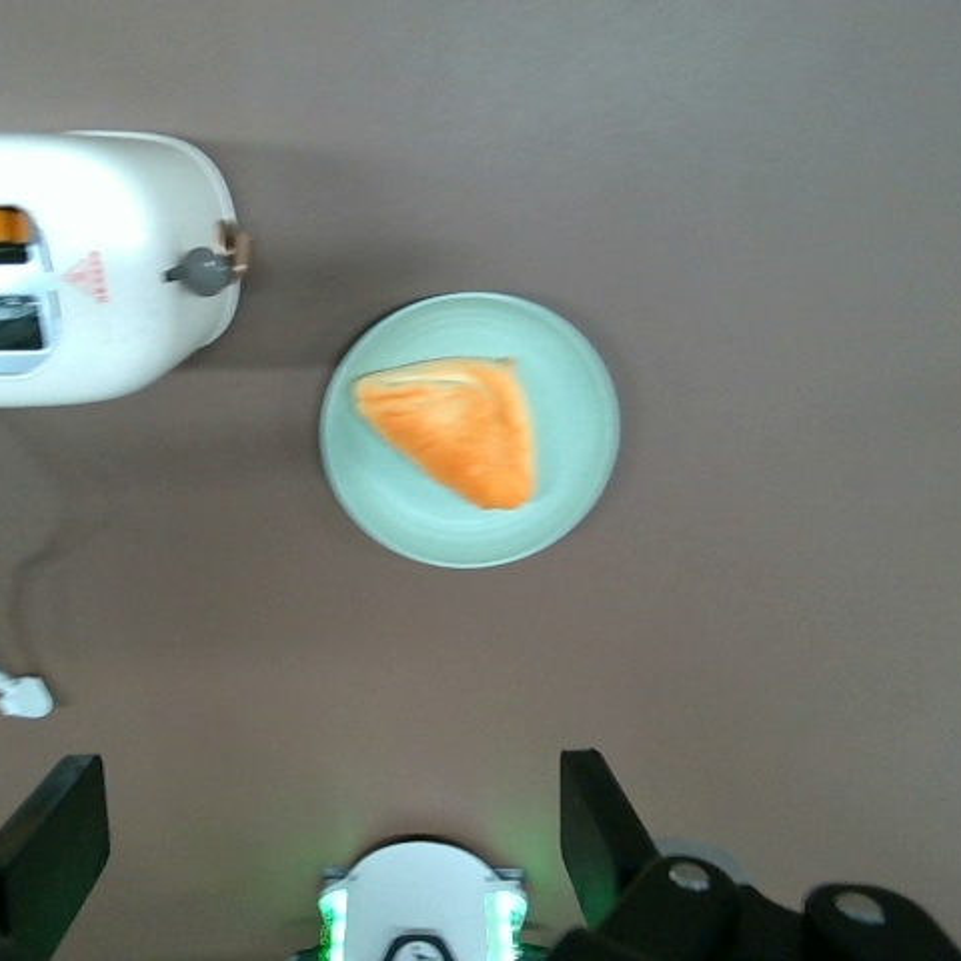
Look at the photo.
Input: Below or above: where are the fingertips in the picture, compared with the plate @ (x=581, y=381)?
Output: Below.
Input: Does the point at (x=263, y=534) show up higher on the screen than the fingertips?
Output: Yes.
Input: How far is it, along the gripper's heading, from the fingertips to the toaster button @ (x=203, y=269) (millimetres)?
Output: 243 millimetres.
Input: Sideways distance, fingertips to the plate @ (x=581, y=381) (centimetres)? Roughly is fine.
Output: 14 centimetres to the right.
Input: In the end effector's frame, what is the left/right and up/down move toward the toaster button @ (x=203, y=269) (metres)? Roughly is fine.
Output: 0.08 metres to the left, 0.13 metres up.
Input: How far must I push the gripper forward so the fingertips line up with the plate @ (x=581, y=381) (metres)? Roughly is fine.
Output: 0.38 metres.
